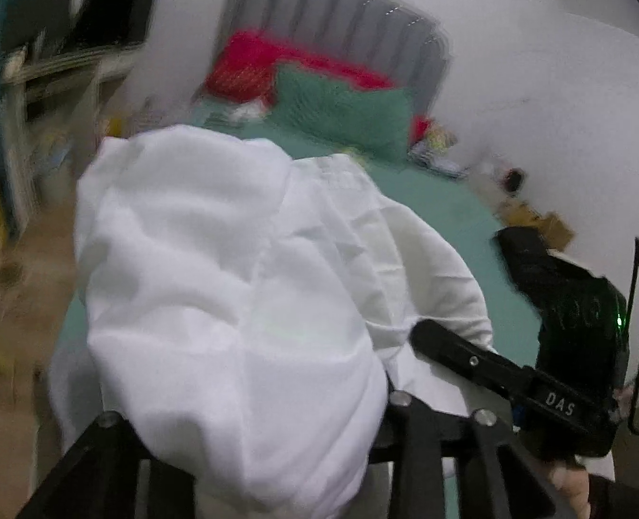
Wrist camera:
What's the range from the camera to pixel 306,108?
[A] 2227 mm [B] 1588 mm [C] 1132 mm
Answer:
[C] 1132 mm
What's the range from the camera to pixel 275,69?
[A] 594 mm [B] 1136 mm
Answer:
[B] 1136 mm
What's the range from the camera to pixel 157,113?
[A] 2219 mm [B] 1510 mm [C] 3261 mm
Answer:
[B] 1510 mm
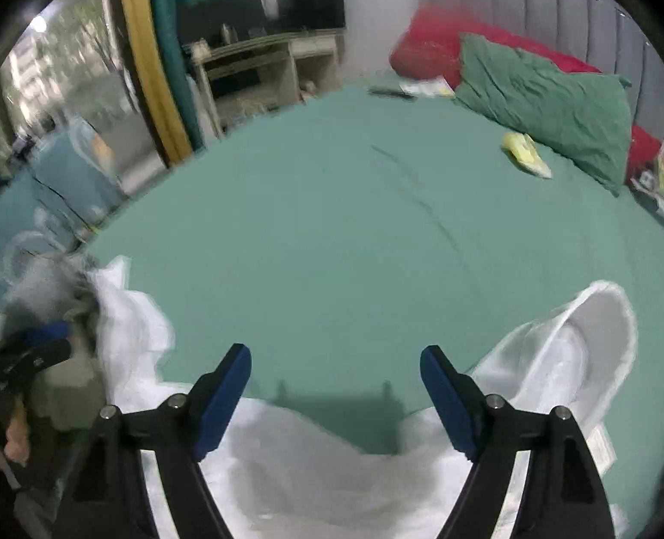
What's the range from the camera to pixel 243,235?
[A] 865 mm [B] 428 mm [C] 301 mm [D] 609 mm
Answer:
[C] 301 mm
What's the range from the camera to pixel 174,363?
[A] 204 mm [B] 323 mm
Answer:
[A] 204 mm
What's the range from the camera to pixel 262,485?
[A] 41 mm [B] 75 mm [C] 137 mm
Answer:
[C] 137 mm
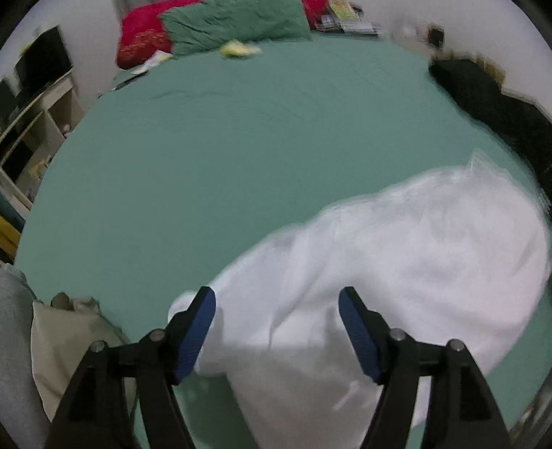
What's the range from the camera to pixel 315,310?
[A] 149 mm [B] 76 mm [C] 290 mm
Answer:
[A] 149 mm
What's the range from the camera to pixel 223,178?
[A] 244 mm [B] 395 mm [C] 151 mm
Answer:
[A] 244 mm
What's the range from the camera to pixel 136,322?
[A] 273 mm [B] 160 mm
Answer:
[B] 160 mm
